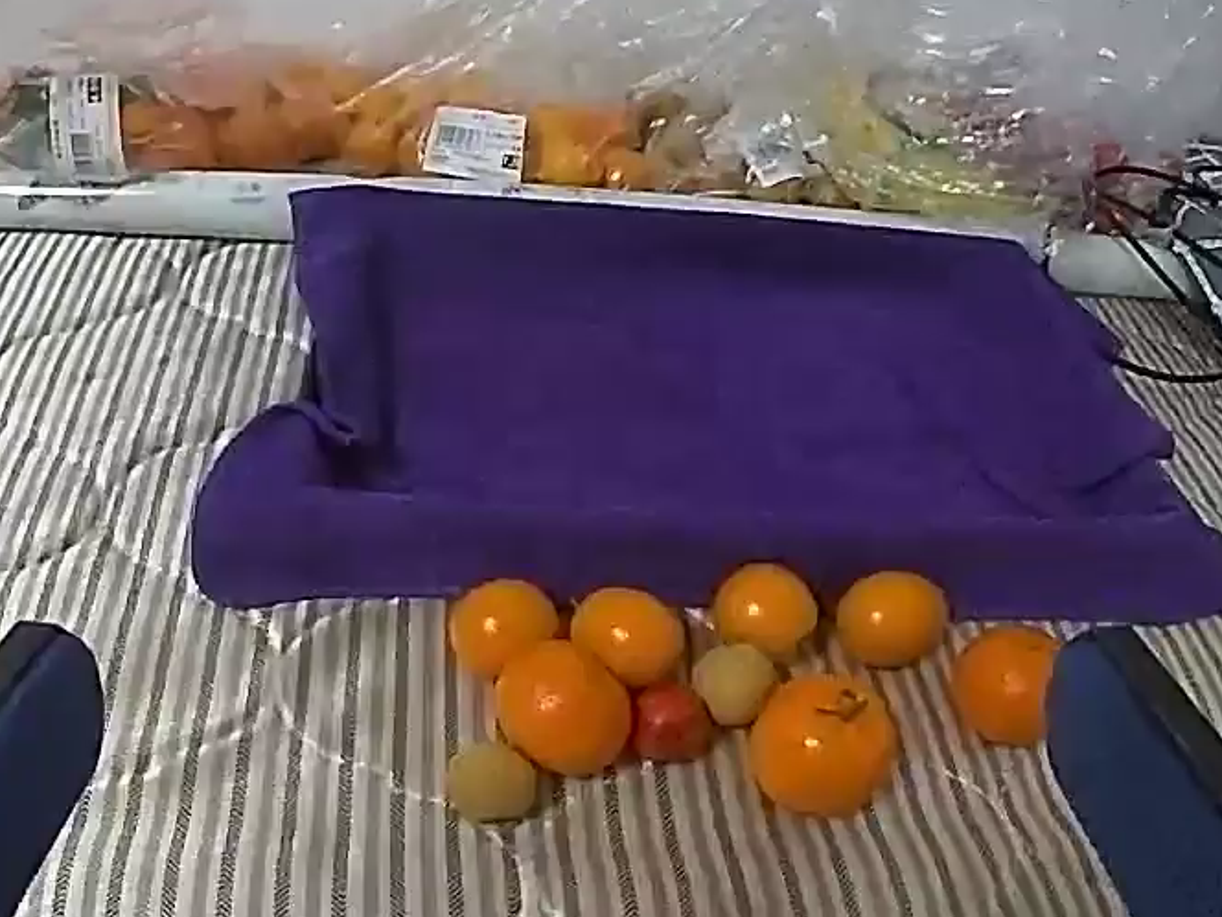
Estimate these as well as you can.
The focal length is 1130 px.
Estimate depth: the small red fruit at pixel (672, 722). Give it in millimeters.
Around 320 mm
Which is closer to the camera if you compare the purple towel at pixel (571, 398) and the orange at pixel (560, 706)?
The orange
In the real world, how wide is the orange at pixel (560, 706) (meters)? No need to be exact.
Around 0.04 m
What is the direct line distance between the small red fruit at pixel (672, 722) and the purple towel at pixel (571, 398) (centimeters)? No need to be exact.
Around 17 cm
